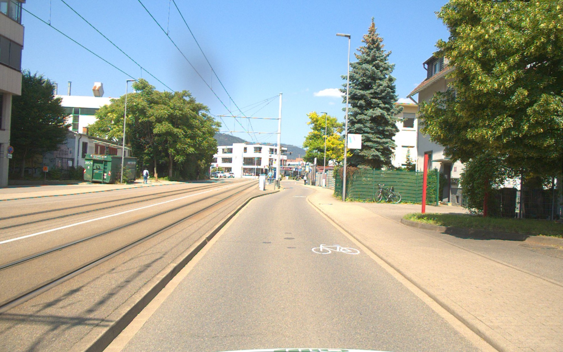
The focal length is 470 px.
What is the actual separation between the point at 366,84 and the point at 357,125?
3.37 metres

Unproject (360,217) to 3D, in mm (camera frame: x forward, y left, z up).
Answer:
(17233, -2703, -1525)

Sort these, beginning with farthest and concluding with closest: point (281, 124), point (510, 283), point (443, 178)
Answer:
point (281, 124)
point (443, 178)
point (510, 283)

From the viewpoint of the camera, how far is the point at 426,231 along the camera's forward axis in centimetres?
1294

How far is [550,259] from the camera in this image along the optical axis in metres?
8.53

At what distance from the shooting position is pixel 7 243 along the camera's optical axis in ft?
27.7

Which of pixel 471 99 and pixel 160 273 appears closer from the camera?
pixel 160 273

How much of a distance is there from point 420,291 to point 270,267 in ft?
8.63

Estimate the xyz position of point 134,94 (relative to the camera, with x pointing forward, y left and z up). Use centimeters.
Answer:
(6557, 2095, 1036)

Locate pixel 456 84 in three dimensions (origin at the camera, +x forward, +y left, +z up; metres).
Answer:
(10.45, -3.76, 1.87)

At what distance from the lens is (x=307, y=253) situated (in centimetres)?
934

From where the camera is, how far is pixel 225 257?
8.79 m

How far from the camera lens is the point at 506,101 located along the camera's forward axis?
9.96 metres

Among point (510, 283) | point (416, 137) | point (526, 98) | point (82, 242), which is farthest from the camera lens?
point (416, 137)

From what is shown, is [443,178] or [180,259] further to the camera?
[443,178]

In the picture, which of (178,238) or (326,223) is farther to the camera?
(326,223)

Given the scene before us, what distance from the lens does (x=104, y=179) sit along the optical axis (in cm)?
4255

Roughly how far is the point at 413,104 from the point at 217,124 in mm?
33536

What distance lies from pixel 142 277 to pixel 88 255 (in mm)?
1863

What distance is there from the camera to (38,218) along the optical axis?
42.1ft

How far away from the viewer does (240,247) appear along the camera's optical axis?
10.0m

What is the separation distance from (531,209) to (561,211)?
1.41 m

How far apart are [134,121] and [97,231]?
55.0m
